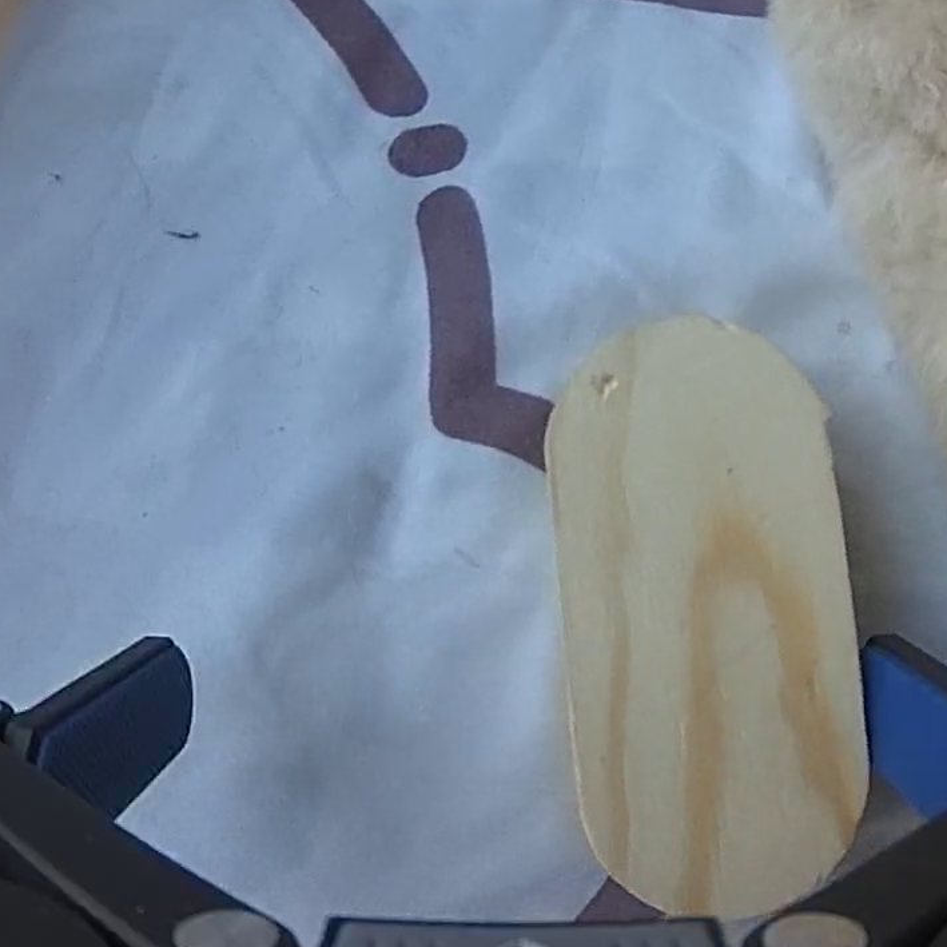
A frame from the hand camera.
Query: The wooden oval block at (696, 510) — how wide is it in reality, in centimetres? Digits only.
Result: 4.1
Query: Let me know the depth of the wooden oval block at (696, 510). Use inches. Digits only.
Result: 5.5
